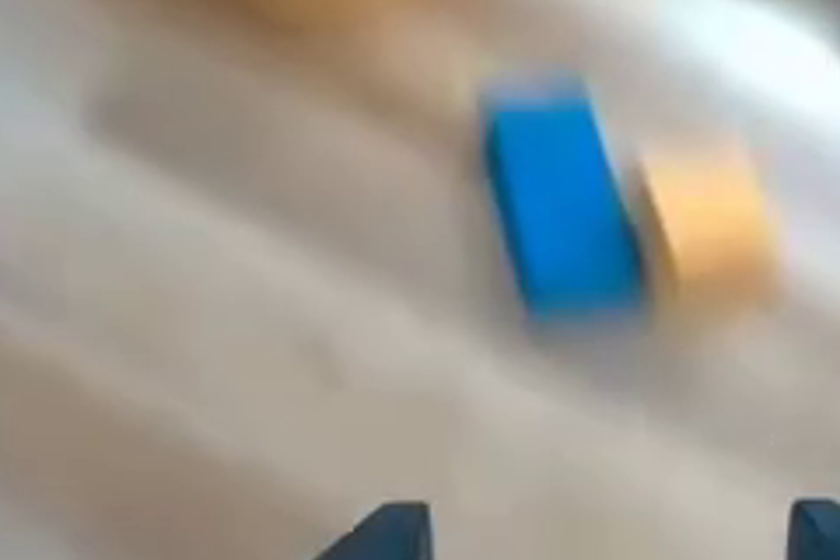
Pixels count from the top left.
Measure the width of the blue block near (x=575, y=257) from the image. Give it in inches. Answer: Approximately 1.3 inches.
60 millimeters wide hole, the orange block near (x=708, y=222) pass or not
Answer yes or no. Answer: yes
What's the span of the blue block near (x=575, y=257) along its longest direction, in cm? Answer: My estimate is 6.1 centimeters.
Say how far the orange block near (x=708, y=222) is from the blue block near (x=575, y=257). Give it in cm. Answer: Around 3.5 centimeters, point to point.
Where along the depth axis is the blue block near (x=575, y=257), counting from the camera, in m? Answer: It's 0.292 meters away.
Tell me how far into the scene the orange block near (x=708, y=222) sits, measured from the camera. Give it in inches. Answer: Somewhere near 11.2 inches.
